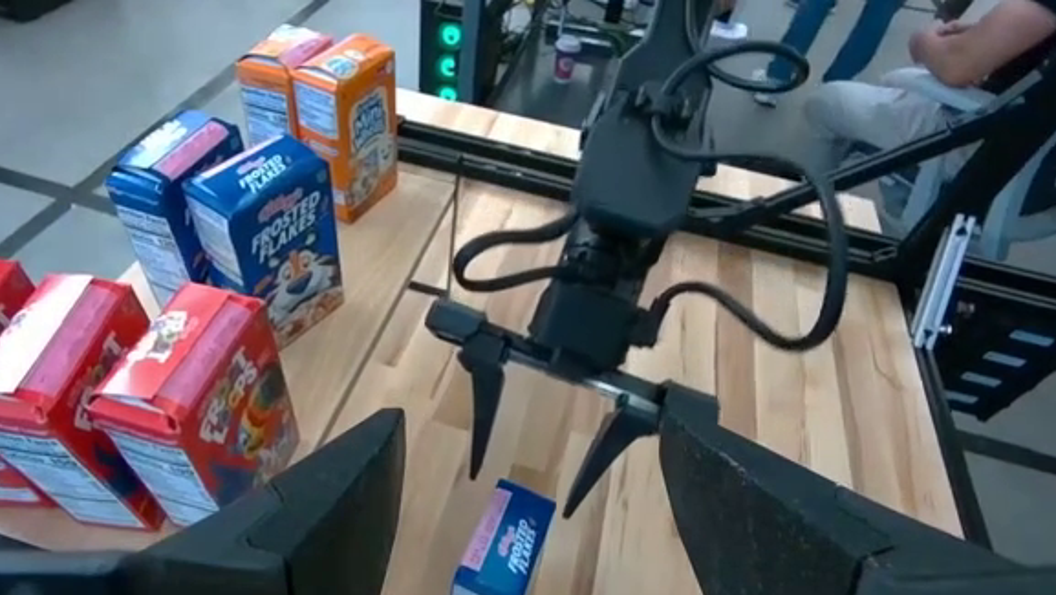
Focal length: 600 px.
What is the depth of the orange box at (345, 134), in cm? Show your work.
Real size ≈ 13.4 cm
Edges: (343, 41), (348, 220)
Apparent size = √((348 − 343)² + (220 − 41)²) = 179 px
Distance from the camera = focal length × real size / apparent size = 600 × 13.4 / 179 = 44.9 cm
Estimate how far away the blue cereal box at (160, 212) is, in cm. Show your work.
Real size ≈ 10.7 cm
Edges: (144, 276), (188, 111)
Apparent size = √((188 − 144)² + (276 − 111)²) = 171 px
Distance from the camera = focal length × real size / apparent size = 600 × 10.7 / 171 = 37.5 cm
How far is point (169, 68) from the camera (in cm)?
261.0
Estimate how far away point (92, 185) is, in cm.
203.9
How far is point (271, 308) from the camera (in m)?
0.373
